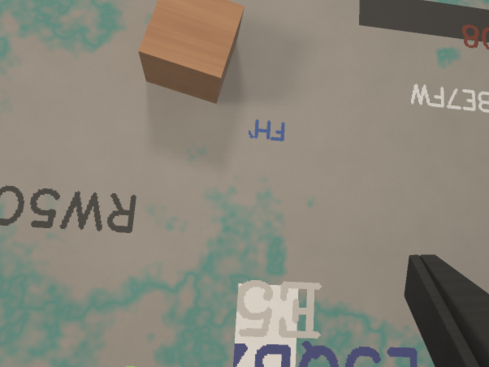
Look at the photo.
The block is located 14.8 cm from the end effector's fingertips.
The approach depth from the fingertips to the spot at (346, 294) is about 12.1 cm.
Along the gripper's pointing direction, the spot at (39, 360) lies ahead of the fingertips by 9.1 cm.
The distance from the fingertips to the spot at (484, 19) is 26.5 cm.
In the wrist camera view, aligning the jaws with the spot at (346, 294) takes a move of 5.3 cm to the right and 10.3 cm down.
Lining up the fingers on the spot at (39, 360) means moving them 8.7 cm to the left and 11.1 cm down.
